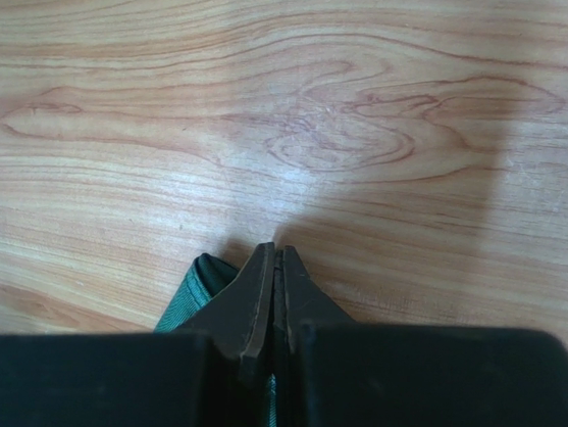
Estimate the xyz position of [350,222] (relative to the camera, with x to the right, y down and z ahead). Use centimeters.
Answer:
(2.1, 0.3, 14.1)

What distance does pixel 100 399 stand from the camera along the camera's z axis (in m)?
0.031

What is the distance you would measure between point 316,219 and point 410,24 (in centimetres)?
6.4

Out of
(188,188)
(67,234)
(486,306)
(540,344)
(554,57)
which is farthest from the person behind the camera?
(67,234)

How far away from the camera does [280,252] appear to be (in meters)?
0.140

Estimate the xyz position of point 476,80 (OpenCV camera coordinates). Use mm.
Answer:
(51, -35, 115)

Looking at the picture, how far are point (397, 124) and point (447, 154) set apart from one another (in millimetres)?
16

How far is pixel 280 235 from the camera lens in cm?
15.1

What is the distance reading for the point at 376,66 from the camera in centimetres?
12.3

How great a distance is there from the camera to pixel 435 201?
0.129 m

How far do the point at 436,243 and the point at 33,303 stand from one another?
0.194 meters

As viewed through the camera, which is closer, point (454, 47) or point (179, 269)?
point (454, 47)

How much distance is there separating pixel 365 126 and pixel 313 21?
0.110 ft

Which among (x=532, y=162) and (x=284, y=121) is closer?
(x=532, y=162)

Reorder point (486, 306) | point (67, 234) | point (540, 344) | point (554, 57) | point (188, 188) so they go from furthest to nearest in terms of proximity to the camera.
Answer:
point (67, 234) > point (188, 188) > point (486, 306) > point (554, 57) > point (540, 344)

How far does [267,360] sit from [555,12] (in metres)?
0.104

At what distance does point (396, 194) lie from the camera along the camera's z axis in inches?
5.22

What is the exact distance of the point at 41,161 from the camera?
18.4 cm

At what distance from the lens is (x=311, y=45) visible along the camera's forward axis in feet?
0.421

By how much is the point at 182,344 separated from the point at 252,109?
0.116 metres

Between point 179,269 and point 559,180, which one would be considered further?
point 179,269

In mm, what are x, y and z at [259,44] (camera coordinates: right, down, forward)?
(-8, -52, 134)

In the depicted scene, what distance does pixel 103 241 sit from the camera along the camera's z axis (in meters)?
0.184
